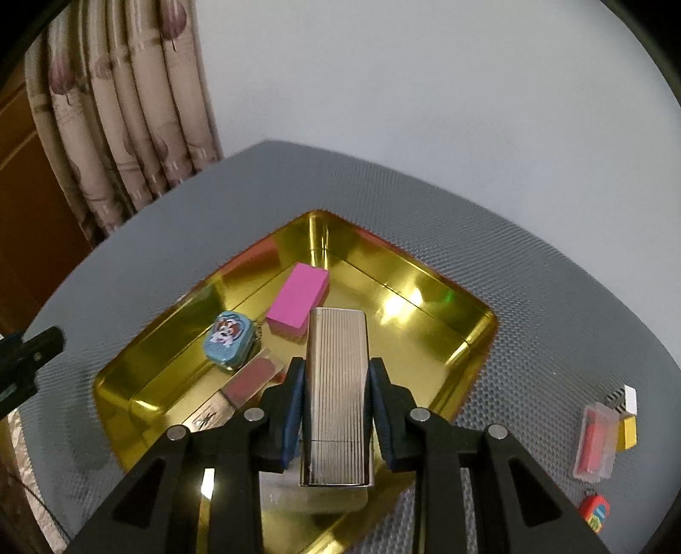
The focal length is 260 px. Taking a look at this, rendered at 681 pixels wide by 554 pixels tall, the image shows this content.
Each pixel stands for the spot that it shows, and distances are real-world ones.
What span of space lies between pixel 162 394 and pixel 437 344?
253 mm

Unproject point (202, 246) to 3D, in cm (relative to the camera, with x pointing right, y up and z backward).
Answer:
(-17.5, 5.2, -29.6)

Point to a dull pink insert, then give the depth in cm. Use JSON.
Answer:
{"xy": [251, 379], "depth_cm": 17.7}

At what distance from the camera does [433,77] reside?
25.3 centimetres

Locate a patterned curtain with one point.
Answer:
(128, 107)

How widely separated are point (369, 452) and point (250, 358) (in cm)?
14.8

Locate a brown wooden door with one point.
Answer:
[26,213]

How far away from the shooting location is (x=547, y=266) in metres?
0.277

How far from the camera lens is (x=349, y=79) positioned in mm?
348

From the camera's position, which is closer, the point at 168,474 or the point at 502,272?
the point at 168,474

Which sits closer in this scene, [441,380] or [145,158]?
[441,380]

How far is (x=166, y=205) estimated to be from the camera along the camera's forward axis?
36.0 centimetres

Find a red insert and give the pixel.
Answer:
[596, 443]

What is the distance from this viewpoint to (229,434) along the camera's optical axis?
64 millimetres

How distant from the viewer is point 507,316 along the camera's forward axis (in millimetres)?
235

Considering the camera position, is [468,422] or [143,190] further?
[143,190]

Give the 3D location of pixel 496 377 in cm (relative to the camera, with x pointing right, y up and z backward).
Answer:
(14.0, -8.1, -19.7)

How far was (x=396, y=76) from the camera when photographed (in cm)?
28.9

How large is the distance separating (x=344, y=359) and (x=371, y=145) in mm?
412

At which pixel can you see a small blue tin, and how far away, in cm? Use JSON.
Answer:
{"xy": [228, 339], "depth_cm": 19.0}

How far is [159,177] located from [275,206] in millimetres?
510

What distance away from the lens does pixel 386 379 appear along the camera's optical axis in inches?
3.89

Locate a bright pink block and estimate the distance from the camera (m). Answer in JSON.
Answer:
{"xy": [300, 296], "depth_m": 0.227}
